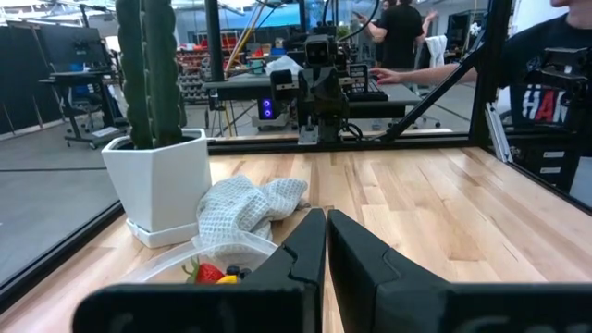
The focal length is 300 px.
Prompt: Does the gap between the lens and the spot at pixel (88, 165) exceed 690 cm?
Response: No.

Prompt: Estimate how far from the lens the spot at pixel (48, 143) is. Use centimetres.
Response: About 384.5 cm.

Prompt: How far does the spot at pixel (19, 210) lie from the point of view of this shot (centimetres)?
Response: About 227.7 cm.

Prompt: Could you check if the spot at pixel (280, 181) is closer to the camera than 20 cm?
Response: No.

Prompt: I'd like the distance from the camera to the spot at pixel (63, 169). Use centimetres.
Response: About 299.2 cm.

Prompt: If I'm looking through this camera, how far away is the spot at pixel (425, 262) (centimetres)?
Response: About 36.9 cm.

